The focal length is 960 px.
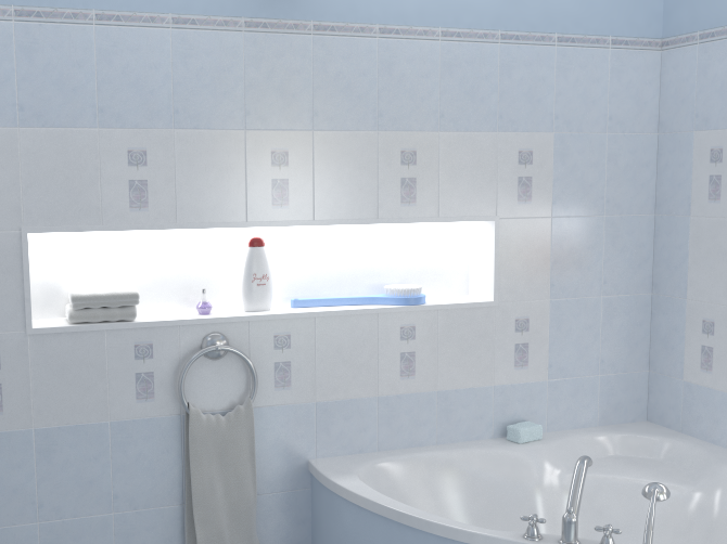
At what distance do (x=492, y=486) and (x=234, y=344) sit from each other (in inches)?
44.8

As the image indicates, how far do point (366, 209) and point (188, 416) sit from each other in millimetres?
998

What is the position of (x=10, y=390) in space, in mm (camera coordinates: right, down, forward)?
(-1175, 395, 3141)

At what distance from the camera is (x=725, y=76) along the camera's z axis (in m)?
3.71

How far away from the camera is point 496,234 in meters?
3.80

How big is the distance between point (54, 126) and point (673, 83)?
242cm

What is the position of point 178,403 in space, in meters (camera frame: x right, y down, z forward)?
(-0.66, 0.47, 3.37)

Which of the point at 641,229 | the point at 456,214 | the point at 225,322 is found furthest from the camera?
the point at 641,229

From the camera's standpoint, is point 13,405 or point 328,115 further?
point 328,115

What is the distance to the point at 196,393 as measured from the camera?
3392 mm

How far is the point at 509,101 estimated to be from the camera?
3.78 meters

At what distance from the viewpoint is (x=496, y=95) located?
12.3 ft

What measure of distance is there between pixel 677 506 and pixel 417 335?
1142 millimetres

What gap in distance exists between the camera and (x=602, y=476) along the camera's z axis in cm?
370

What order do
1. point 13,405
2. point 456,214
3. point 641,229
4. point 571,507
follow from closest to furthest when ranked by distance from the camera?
point 571,507 → point 13,405 → point 456,214 → point 641,229

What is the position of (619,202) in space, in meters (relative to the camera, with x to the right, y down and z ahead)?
(1.05, -0.29, 4.02)

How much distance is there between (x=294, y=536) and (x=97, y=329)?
1091 mm

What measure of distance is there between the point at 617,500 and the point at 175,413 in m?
1.70

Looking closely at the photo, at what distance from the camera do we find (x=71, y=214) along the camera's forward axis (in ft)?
10.4

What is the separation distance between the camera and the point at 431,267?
3.92m

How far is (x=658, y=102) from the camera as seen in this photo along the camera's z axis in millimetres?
4043

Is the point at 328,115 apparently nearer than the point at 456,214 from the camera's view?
Yes

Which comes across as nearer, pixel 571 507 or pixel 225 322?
pixel 571 507
